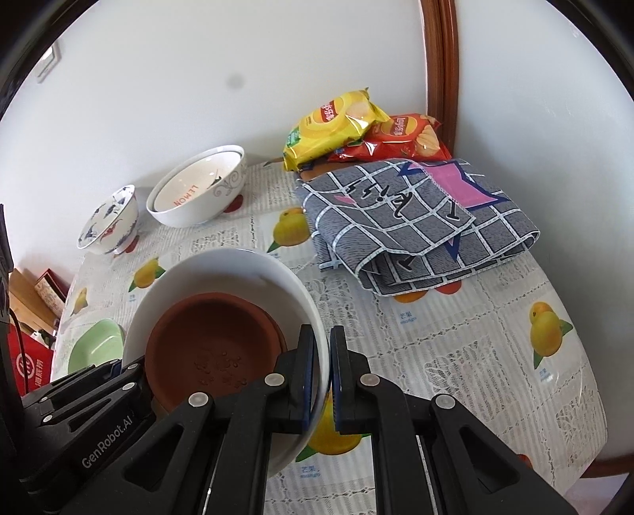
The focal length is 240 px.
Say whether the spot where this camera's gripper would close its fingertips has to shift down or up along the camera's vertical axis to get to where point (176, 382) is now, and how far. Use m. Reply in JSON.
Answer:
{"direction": "down", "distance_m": 0.020}

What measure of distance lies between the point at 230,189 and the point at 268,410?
33.4 cm

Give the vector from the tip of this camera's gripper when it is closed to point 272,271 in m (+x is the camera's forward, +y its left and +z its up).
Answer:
(-0.010, 0.025, 0.036)

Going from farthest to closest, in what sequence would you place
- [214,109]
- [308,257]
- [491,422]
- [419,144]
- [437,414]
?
1. [214,109]
2. [419,144]
3. [308,257]
4. [491,422]
5. [437,414]

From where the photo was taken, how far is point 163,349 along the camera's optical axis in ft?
0.334

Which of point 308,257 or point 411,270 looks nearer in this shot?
point 411,270

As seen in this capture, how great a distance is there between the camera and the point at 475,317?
21.0 cm

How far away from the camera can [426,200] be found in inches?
10.82

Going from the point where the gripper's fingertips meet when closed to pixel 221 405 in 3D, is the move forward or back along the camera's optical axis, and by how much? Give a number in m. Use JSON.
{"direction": "back", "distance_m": 0.062}

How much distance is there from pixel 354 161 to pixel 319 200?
17.7 cm

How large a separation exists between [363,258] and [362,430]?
5.58 inches

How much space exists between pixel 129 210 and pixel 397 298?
1.558 ft

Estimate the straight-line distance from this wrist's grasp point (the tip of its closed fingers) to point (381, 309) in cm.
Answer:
12.0

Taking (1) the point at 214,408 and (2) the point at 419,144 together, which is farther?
(2) the point at 419,144

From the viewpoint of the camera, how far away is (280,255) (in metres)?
0.297

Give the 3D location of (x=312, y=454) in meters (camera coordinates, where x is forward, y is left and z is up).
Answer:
(0.164, 0.008, -0.156)

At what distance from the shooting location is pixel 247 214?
36.1cm

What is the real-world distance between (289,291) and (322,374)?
1.80 inches

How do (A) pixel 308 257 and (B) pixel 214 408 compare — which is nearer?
(B) pixel 214 408

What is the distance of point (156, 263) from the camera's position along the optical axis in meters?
0.321

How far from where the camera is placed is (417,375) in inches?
7.54

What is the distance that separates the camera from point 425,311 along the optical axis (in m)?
0.226

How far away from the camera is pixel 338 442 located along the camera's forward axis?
0.550 ft

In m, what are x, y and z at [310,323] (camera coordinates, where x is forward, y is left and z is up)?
(0.109, 0.005, -0.024)

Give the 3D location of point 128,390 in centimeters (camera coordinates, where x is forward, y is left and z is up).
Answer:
(7.5, 8.9, -5.5)

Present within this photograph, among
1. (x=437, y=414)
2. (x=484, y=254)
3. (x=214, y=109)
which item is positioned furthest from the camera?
(x=214, y=109)

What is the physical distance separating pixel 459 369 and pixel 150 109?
63.6cm
